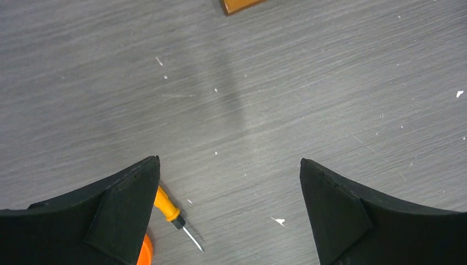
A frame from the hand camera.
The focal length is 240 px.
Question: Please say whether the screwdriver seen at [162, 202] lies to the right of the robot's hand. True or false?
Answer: false

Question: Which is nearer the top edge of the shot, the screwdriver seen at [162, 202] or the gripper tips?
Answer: the gripper tips

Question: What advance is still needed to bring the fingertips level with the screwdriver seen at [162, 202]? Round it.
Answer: 0.03 m

